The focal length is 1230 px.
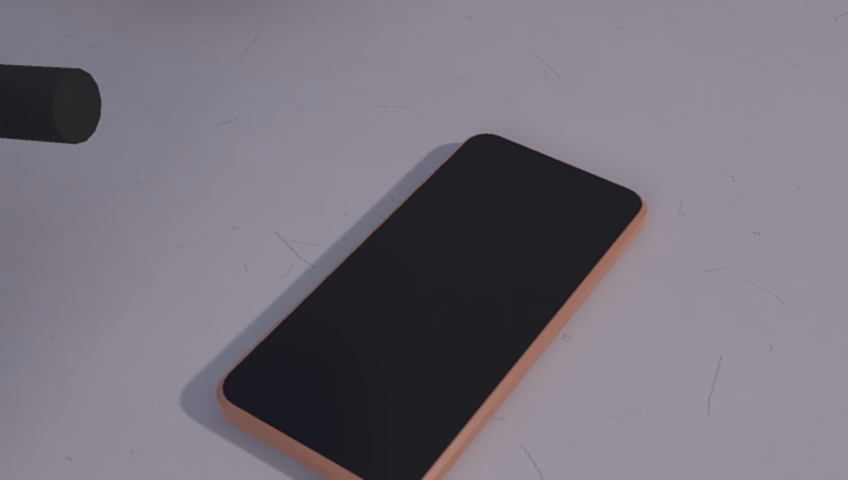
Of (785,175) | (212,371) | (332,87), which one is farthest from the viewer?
(332,87)

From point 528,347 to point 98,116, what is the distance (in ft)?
0.474

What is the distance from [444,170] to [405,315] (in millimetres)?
68

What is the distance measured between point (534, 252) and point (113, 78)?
0.188m

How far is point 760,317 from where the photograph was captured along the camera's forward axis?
0.379 m

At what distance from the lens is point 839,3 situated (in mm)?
504

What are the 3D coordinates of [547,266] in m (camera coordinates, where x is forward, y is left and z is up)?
(0.385, -0.039, -0.008)

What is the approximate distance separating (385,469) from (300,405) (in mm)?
33

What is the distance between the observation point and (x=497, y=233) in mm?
396

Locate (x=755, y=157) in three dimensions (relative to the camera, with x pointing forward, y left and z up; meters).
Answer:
(0.434, -0.117, 0.029)

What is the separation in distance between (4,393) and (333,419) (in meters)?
0.100

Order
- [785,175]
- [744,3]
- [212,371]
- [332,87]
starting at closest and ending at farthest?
[212,371]
[785,175]
[332,87]
[744,3]

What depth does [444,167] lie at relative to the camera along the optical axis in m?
0.420

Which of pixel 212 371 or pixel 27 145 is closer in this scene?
pixel 212 371

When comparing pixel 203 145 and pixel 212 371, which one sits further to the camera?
pixel 203 145

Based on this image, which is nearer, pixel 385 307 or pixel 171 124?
pixel 385 307

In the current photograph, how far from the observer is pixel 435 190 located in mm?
412

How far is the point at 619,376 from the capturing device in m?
0.363

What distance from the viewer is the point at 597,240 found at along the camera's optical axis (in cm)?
39.3

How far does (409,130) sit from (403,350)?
113 millimetres

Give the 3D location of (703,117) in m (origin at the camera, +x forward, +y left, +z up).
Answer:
(0.451, -0.103, 0.045)

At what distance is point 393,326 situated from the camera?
36.8 centimetres

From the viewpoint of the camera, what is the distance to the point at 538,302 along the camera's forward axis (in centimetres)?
37.4
